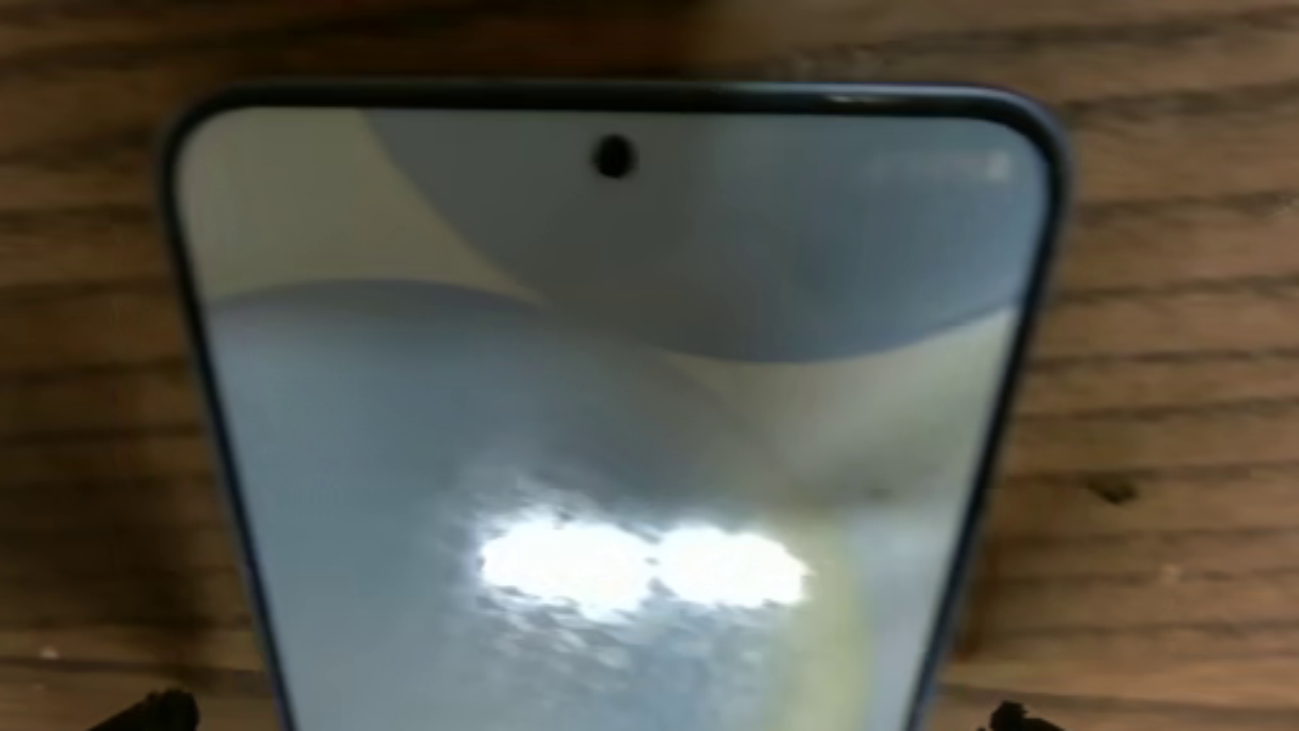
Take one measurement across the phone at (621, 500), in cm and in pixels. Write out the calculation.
Real size ≈ 8.3 cm
Edges: (230, 500), (981, 500)
Apparent size = 981 - 230 = 751 px
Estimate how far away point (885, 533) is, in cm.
9.3
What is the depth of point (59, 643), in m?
0.10
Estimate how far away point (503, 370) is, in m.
0.08
